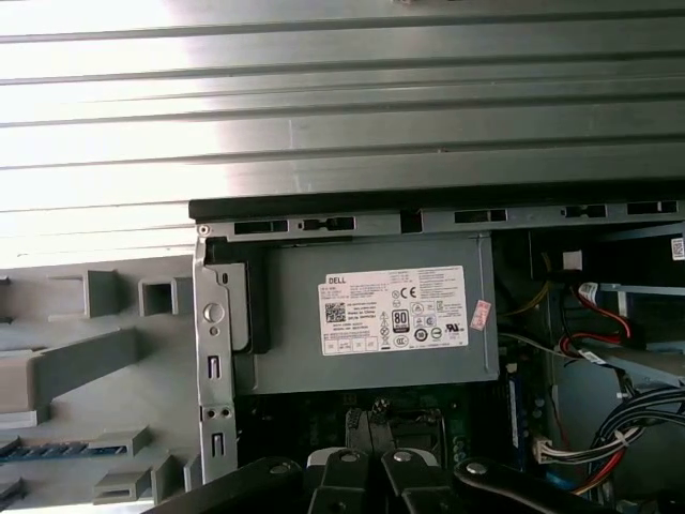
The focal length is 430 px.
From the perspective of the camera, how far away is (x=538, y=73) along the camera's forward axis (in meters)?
0.388

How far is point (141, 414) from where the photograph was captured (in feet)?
1.206

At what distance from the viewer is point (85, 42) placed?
1.258 feet

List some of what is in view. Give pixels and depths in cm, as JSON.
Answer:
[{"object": "grey holder block", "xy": [76, 364], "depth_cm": 27.9}, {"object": "thin blue-green strip", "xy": [44, 448], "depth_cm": 35.6}, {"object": "power supply", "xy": [375, 311], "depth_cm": 22.3}]

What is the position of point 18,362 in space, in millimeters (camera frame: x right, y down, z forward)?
(-178, 55, 232)

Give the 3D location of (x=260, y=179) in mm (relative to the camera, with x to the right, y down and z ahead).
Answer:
(-72, -75, 382)

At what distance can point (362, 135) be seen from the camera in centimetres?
38.4

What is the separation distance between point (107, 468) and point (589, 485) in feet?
1.292

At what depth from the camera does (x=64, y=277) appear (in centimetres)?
34.2

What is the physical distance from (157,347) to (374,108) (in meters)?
0.287

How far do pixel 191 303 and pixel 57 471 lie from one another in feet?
0.621

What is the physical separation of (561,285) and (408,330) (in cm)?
21.3

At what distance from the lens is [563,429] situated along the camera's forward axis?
366mm

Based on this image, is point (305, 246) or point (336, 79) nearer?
point (305, 246)

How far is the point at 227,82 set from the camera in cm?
38.4

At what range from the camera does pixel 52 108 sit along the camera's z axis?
381 mm

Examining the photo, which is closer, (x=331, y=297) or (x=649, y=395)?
(x=331, y=297)

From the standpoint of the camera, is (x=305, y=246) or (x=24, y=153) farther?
(x=24, y=153)
